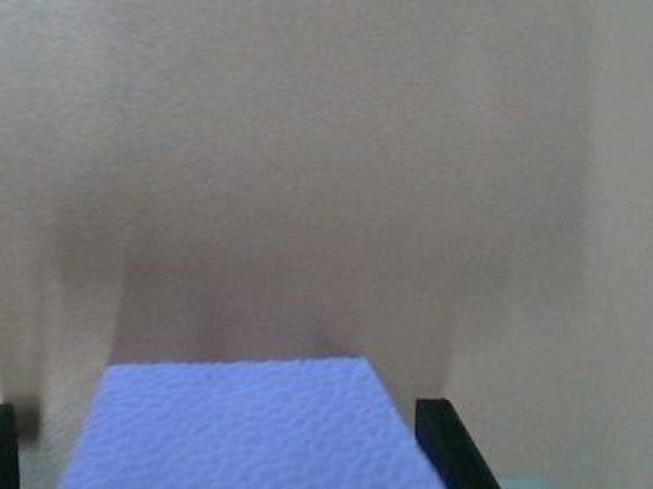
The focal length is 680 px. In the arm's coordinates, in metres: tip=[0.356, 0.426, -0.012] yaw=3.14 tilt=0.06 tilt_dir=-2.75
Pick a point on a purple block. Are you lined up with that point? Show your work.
Purple block: pixel (215, 470)
Spot straight below the gripper: (216, 412)
Error right in the image ≈ 0.001 m
Error up in the image ≈ 0.016 m (measured in the arm's xy plane; from this camera angle, the point appears below the landing spot)
Image right, in the arm's axes = (cos(yaw), sin(yaw)) = (cos(3.14), sin(3.14)) = (-1.000, 0.002)
Image up, in the arm's axes = (-sin(yaw), cos(yaw)) = (-0.002, -1.000)
Move = error right · image right + error up · image up = 0.001 · (-1.000, 0.002) + 0.016 · (-0.002, -1.000) = (-0.001, -0.016) m
Goal = tip + move = (0.356, 0.426) + (-0.001, -0.016) = (0.355, 0.410) m
Length of the move = √((-0.001)² + (-0.016)²) = 0.016 m
Lined up (within 0.02 m)? 0.016 < 0.02, so yes
